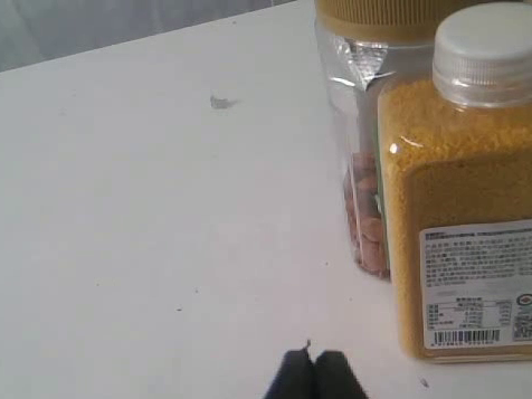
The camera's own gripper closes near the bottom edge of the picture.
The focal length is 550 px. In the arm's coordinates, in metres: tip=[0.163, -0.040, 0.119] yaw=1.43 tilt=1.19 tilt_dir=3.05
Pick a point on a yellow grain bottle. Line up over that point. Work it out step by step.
Yellow grain bottle: pixel (503, 148)
Where the gripper would land: below the image
Error right in the image ≈ 0.063 m
Error up in the image ≈ 0.088 m
Image right, in the arm's axes = (cos(yaw), sin(yaw)) = (cos(1.43), sin(1.43)) = (0.140, 0.990)
Image up, in the arm's axes = (-sin(yaw), cos(yaw)) = (-0.990, 0.140)
Move = error right × image right + error up × image up = 0.063 × (0.140, 0.990) + 0.088 × (-0.990, 0.140) = (-0.078, 0.075) m
Target = tip + move = (0.163, -0.040) + (-0.078, 0.075) = (0.085, 0.035) m
Length of the move = √((-0.078)² + 0.075²) = 0.108 m
Already lined up (within 0.02 m)? 0.108 ≥ 0.02, so no
